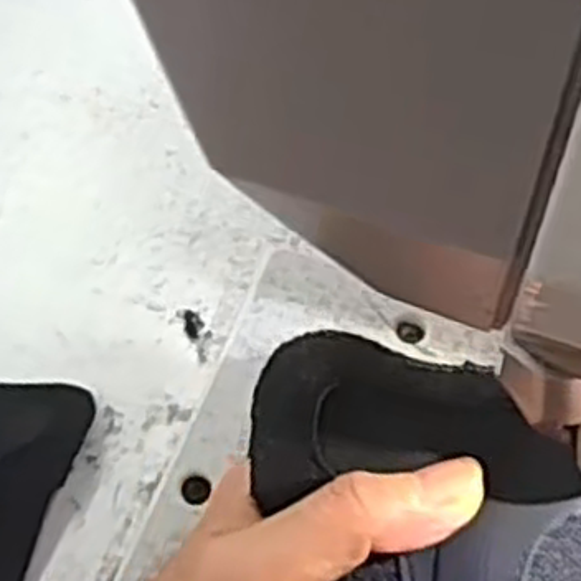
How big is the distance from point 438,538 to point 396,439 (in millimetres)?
26

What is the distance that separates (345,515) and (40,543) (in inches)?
8.93

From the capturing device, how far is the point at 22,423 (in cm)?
45.7

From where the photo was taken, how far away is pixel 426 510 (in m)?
0.248

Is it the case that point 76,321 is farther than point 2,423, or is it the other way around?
point 76,321

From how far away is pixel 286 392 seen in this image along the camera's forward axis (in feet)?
0.888

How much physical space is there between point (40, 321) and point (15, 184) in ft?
0.324

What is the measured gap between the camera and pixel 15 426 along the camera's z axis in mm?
456

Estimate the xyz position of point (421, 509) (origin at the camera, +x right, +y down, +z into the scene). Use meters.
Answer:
(0.029, 0.049, 0.248)

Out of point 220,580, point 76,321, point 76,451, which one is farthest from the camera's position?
point 76,321

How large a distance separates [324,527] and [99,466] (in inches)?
9.31

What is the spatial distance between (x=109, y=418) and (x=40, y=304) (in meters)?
0.073

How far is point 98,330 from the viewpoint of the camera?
50.4 centimetres

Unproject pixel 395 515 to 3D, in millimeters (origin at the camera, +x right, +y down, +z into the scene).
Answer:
(23, 50, 246)

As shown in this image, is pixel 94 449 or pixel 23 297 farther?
pixel 23 297

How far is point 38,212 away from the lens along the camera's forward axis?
55.4 cm

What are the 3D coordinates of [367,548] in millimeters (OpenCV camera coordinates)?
(17, 57, 246)

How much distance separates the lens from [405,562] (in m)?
0.254

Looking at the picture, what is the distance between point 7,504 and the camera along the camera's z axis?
0.439 metres

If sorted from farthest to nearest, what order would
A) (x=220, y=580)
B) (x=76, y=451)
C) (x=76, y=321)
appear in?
(x=76, y=321) → (x=76, y=451) → (x=220, y=580)

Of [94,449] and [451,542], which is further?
[94,449]

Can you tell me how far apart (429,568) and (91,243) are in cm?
32.7

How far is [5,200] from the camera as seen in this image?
1.825 ft
